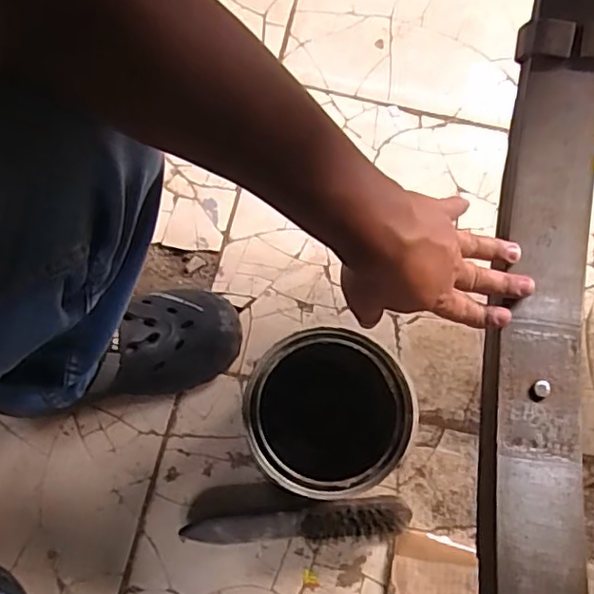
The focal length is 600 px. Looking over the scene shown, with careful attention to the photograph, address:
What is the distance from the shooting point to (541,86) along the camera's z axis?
0.46 metres

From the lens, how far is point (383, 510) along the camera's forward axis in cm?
61.5

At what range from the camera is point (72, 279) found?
0.35 meters

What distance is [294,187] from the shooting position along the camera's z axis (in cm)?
31.2

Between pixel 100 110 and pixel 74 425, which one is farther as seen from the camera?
pixel 74 425

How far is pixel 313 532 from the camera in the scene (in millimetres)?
617

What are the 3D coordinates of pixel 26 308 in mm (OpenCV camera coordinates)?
(-154, 6, 342)

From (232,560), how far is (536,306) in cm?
40.6

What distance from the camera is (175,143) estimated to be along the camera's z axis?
29.4 centimetres

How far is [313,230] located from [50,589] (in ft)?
1.64

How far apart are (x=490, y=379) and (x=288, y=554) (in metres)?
0.32

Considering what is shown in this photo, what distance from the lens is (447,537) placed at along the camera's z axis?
0.65 metres

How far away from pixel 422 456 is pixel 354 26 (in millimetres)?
586

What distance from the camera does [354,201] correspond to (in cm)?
31.9

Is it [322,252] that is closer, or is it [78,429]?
[78,429]

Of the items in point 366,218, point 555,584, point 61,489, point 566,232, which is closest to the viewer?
point 366,218

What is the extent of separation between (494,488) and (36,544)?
466mm

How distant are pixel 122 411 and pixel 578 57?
0.55 m

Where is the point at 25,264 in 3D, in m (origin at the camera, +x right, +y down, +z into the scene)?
(-0.142, -0.017, 0.313)

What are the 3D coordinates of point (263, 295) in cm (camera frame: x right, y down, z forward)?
(-4.0, -0.2, 72.7)

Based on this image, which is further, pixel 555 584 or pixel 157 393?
pixel 157 393

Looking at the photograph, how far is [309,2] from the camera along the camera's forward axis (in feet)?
2.81

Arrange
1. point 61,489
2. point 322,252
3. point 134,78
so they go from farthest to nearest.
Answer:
point 322,252, point 61,489, point 134,78
